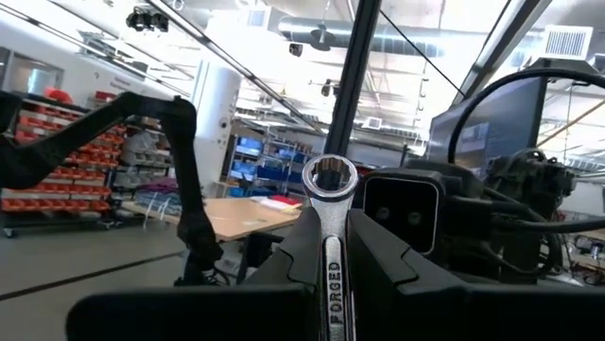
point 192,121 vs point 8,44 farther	point 8,44
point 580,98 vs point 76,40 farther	point 76,40
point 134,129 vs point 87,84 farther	point 87,84
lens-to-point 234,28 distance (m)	3.5
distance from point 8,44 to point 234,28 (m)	2.5
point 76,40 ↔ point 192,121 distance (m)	4.6
